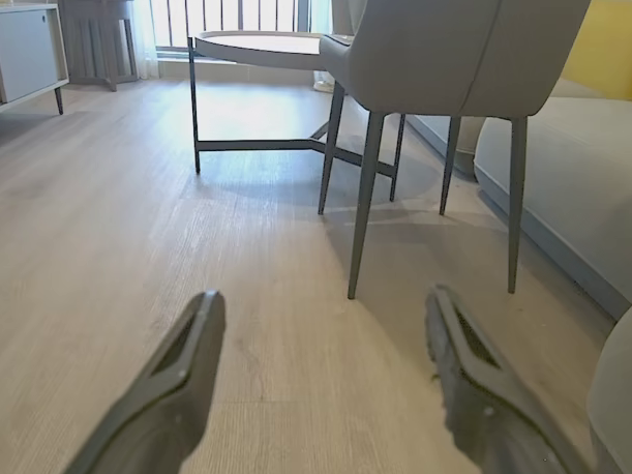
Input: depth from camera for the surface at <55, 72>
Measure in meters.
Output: 2.573 m.
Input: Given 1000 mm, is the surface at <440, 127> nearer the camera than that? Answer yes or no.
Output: No.
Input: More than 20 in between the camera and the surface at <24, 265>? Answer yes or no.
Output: Yes.
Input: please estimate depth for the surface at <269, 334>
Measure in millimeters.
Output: 1015 mm.
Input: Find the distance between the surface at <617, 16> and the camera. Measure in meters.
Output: 1.941 m.
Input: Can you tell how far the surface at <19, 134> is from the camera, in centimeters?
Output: 234.7 cm.
